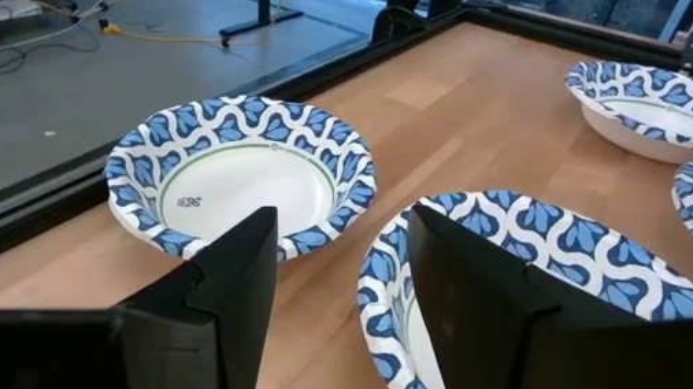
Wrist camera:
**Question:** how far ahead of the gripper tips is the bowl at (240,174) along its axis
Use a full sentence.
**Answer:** The forward offset of the bowl at (240,174) from the gripper's fingertips along the gripper's axis is 22.7 centimeters.

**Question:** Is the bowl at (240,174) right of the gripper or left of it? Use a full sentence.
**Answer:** Horizontally, the bowl at (240,174) is offset from the gripper to the left.

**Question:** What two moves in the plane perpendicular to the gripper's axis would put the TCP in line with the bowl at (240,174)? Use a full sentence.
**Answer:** To line the gripper up with the bowl at (240,174) in its own frame, it should move 6.2 centimeters to the left and 8.2 centimeters down.

